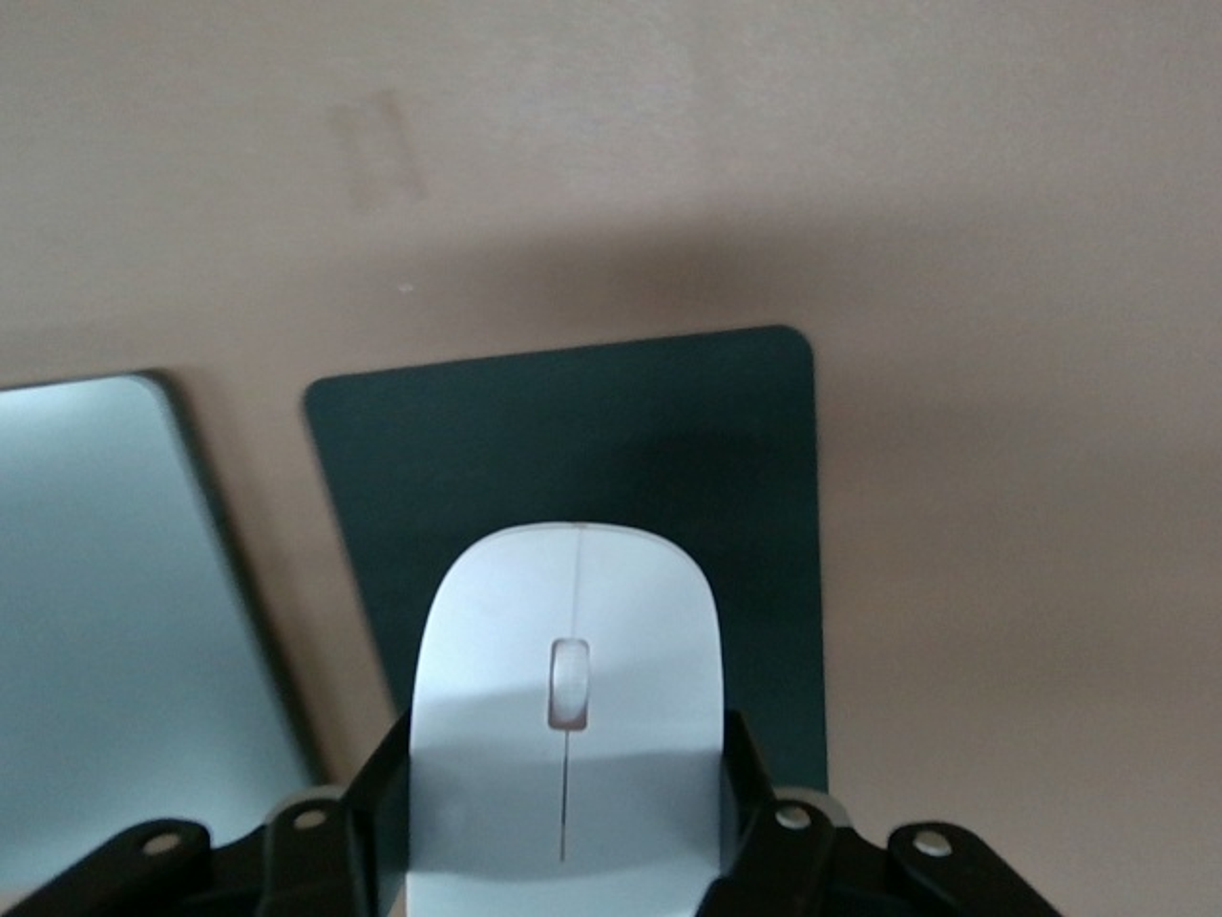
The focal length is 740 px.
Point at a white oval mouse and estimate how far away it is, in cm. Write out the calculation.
Pixel: (566, 702)
Endpoints: (413, 717), (720, 725)
Size in pixels = √((720 − 413)² + (725 − 717)²) = 307 px
True size ≈ 5.6 cm
Distance from the camera = focal length × true size ÷ size in pixels = 740 × 5.6 ÷ 307 = 13.5 cm
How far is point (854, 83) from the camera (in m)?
0.198
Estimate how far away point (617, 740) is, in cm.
13.2
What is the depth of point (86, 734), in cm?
29.7
